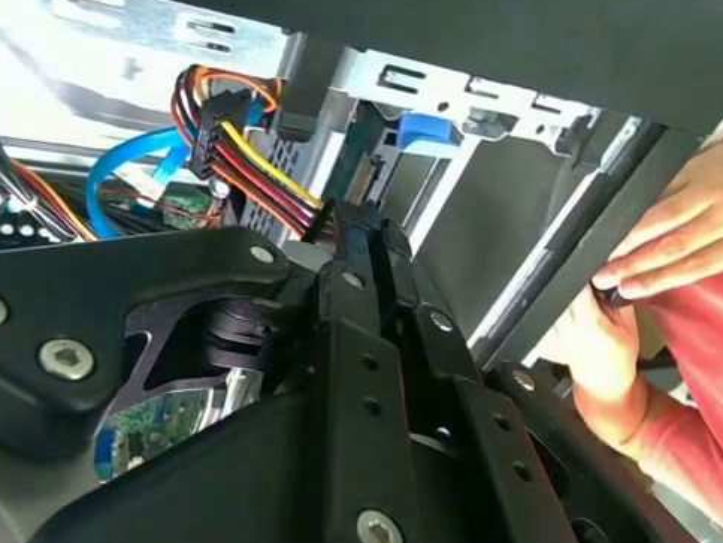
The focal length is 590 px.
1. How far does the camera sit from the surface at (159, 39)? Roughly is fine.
about 5 inches
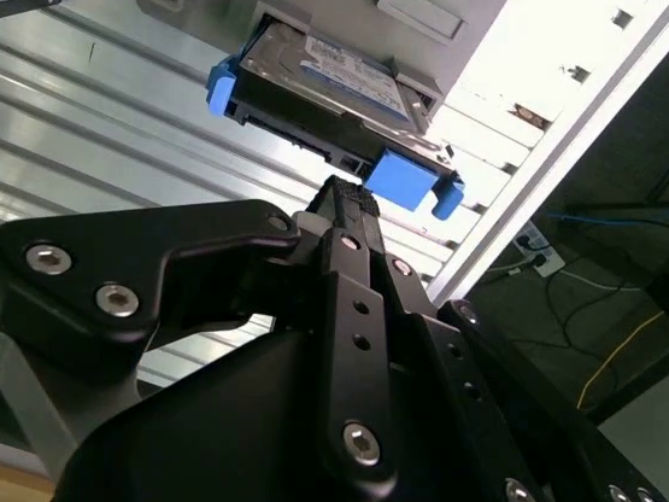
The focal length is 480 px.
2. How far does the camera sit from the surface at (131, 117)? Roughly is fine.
about 14 inches
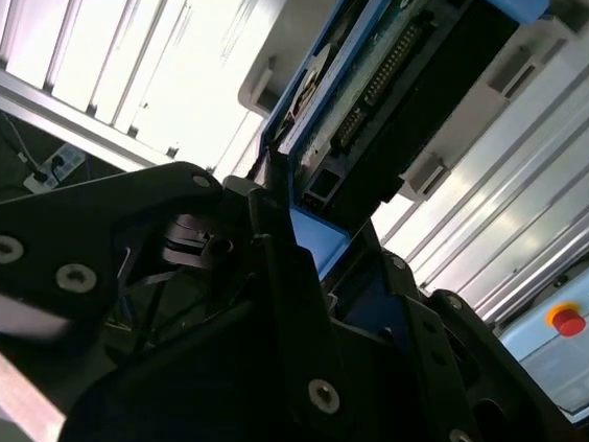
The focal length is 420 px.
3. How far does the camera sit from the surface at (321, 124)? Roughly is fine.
about 6 inches
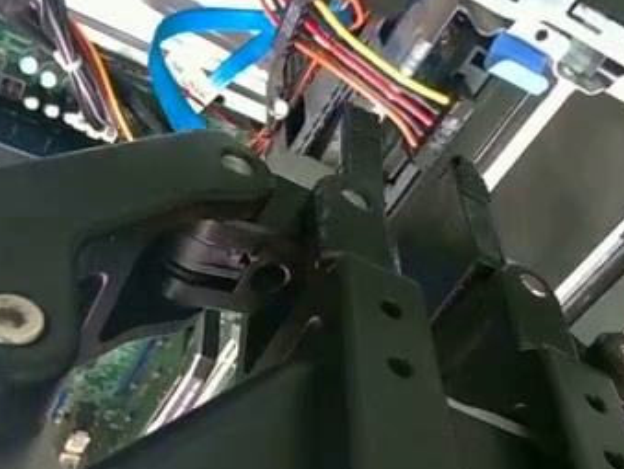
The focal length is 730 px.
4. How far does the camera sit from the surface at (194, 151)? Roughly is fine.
about 4 inches
